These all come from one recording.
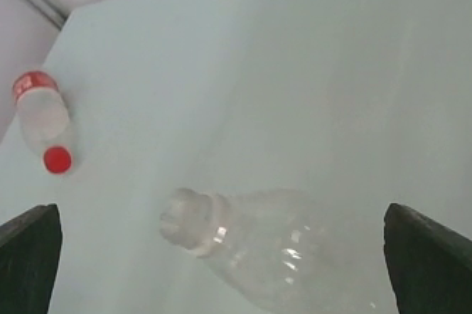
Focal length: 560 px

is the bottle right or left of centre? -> left
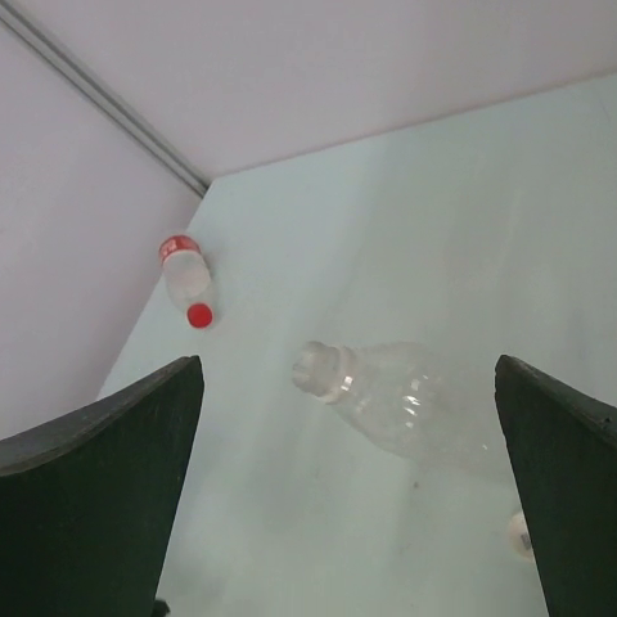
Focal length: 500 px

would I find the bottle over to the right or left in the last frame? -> left
